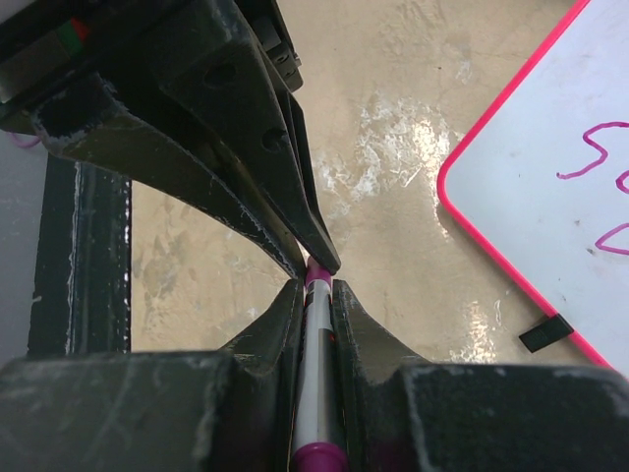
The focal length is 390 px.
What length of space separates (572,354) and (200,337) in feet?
0.92

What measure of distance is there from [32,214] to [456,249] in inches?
17.56

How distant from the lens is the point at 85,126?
85mm

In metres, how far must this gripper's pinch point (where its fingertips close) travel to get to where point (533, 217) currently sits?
0.17

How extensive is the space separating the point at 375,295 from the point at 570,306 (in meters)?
0.13

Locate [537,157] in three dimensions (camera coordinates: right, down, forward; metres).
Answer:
(0.133, -0.052, 0.237)

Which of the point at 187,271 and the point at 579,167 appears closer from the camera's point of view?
the point at 579,167

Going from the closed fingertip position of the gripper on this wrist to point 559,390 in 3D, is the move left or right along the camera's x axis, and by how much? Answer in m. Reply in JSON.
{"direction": "right", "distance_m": 0.023}

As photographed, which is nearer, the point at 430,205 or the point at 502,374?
the point at 502,374

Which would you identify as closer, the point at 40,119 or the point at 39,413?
the point at 39,413

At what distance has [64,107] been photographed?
83 mm

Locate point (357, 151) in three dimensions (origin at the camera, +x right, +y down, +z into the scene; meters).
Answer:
(0.031, -0.079, 0.341)

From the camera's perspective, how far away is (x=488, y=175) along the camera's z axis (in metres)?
0.26

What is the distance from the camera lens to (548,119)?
231mm

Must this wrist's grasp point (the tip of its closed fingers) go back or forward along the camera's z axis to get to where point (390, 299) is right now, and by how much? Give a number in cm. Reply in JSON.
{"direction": "forward", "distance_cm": 14.7}

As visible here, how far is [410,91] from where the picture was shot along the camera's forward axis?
34.3cm

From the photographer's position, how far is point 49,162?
17.45 inches

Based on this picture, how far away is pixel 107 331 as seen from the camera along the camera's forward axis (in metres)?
0.36

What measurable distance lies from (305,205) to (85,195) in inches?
14.67

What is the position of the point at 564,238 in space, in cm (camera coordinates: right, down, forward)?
(14.6, -0.2, 23.1)

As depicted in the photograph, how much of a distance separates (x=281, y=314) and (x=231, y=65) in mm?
62

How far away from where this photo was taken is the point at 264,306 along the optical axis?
324mm

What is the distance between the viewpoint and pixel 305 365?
0.310 feet

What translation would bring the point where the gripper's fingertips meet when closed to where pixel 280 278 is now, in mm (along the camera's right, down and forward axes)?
(-34, 13, 178)

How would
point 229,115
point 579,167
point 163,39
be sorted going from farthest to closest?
point 579,167, point 229,115, point 163,39

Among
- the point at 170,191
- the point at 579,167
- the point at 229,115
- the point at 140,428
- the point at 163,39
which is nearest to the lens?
the point at 140,428
